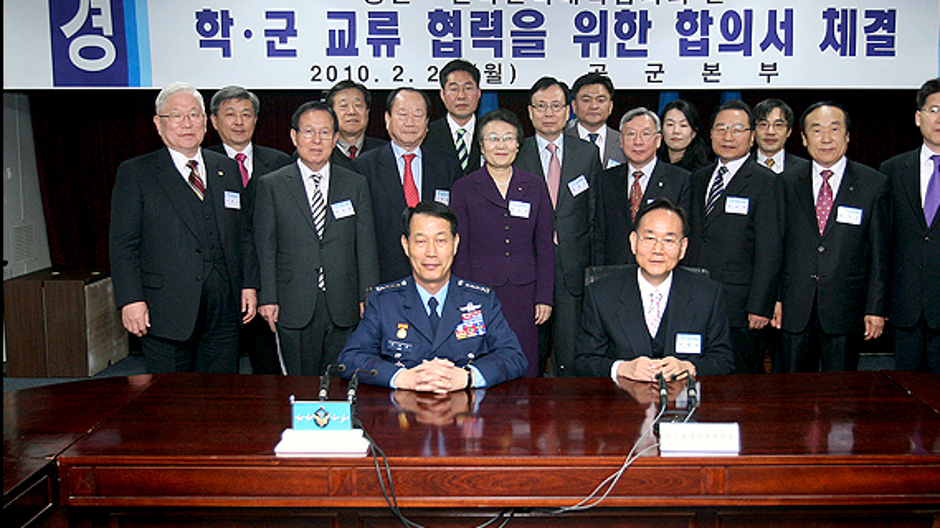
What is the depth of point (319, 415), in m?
2.01
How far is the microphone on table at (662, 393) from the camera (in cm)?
219.3
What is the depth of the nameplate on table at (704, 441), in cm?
197.5
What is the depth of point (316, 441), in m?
1.96
